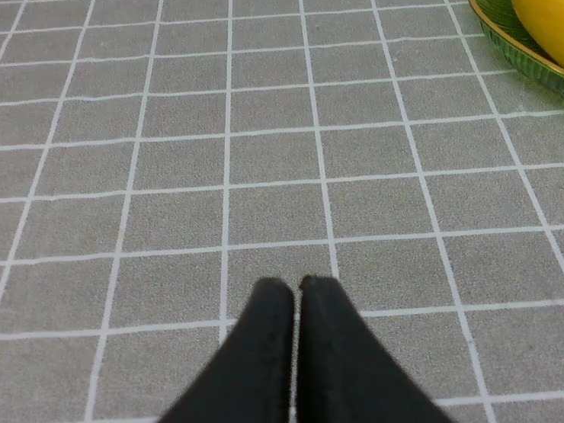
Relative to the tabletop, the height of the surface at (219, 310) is 0.0 cm.
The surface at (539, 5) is 3.5 cm above the tabletop.
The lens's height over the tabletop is 23.2 cm.
